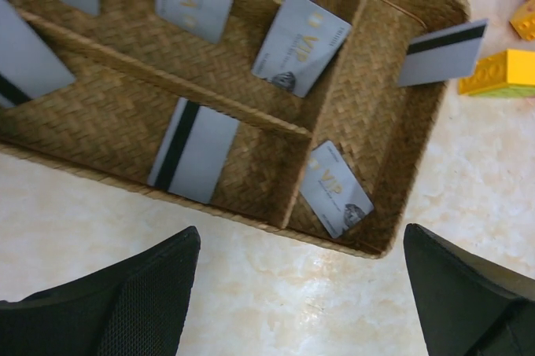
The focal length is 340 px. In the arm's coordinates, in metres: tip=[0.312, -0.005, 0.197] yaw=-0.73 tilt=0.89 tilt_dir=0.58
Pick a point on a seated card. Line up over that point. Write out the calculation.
Seated card: at (308, 33)
Where the gripper would land: (246, 204)
Error right in the picture ≈ 0.041 m
Error up in the picture ≈ 0.140 m
Picture right, in the arm's axes = (cos(yaw), sin(yaw)) = (cos(-0.73), sin(-0.73)) = (0.745, -0.667)
Picture up, in the arm's axes = (-sin(yaw), cos(yaw)) = (0.667, 0.745)
Move = error right · picture right + error up · picture up = 0.041 · (0.745, -0.667) + 0.140 · (0.667, 0.745) = (0.124, 0.077) m
Target = tip + move = (0.312, -0.005) + (0.124, 0.077) = (0.436, 0.072) m
Length of the move = √(0.124² + 0.077²) = 0.146 m
Lined up before the move (within 0.02 m)? 0.146 ≥ 0.02, so no
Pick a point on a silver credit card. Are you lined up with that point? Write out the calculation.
Silver credit card: at (199, 16)
Where the gripper would land: (246, 204)
Error right in the picture ≈ -0.042 m
Error up in the picture ≈ 0.157 m
Picture right, in the arm's axes = (cos(yaw), sin(yaw)) = (cos(-0.73), sin(-0.73)) = (0.745, -0.667)
Picture up, in the arm's axes = (-sin(yaw), cos(yaw)) = (0.667, 0.745)
Move = error right · picture right + error up · picture up = -0.042 · (0.745, -0.667) + 0.157 · (0.667, 0.745) = (0.073, 0.145) m
Target = tip + move = (0.312, -0.005) + (0.073, 0.145) = (0.385, 0.140) m
Length of the move = √(0.073² + 0.145²) = 0.162 m
Lined up (within 0.02 m)? 0.162 ≥ 0.02, so no
